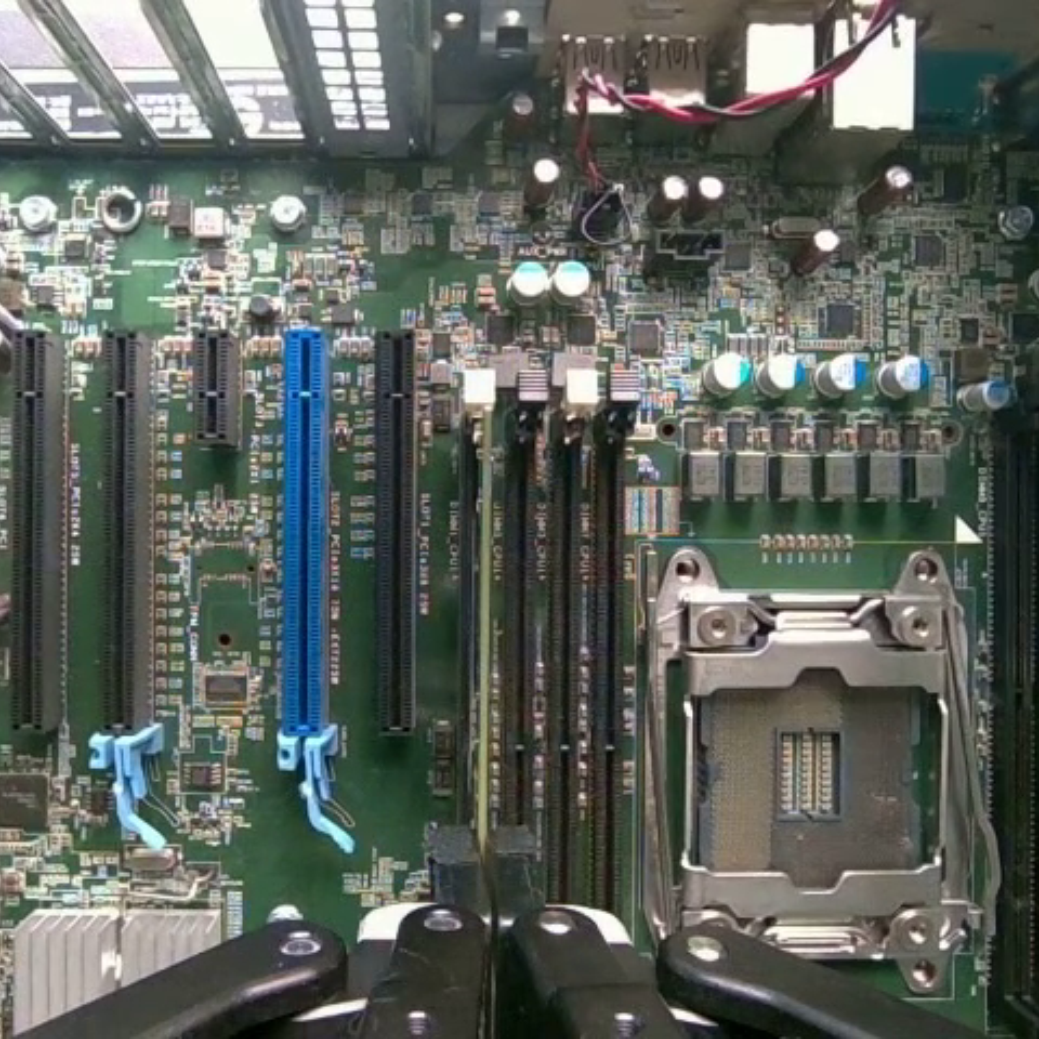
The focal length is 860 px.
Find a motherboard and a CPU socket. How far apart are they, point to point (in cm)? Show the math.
Motherboard: at (271, 239), depth ≈ 19.9 cm
CPU socket: at (808, 767), depth ≈ 19.6 cm
Difference across the image ≈ 17.5 cm
Depth difference = 19.9 - 19.6 = 0.3 cm
Straight-line distance = √(difference across the image² + depth difference²) = √(17.5² + 0.3²) = 17.5 cm
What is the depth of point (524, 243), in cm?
19.9
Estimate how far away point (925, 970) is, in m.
0.197
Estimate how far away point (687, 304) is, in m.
0.199
